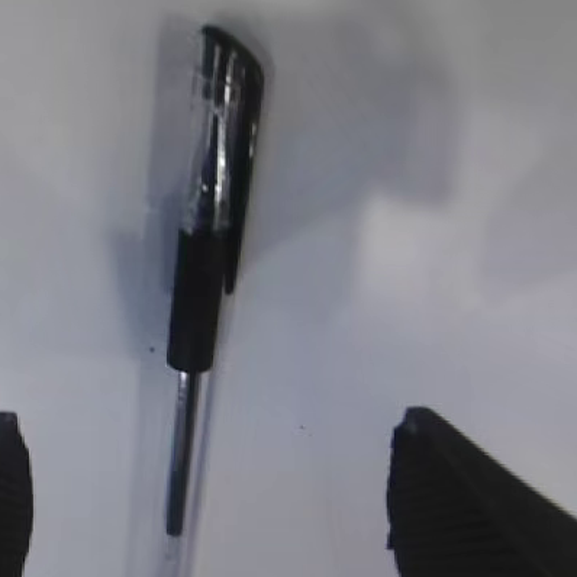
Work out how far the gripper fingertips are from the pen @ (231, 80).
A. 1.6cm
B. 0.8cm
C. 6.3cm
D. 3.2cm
C.

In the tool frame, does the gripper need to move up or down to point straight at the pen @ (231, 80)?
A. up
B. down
A.

